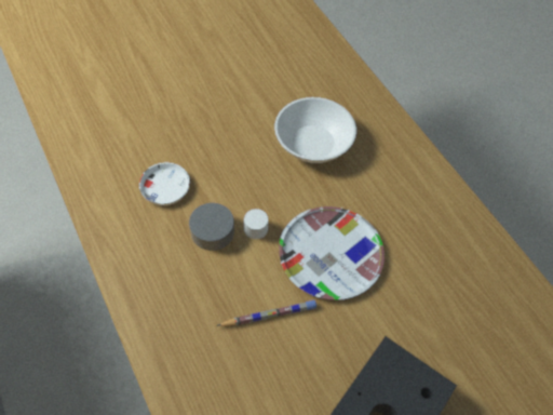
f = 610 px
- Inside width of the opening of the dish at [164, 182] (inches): 2.7
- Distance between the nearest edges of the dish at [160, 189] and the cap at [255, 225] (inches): 3.8
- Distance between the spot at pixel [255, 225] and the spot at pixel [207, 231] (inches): 2.5
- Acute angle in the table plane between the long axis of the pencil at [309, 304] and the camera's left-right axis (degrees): 14
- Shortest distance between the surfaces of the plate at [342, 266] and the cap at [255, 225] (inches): 0.9
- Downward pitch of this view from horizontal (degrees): 57
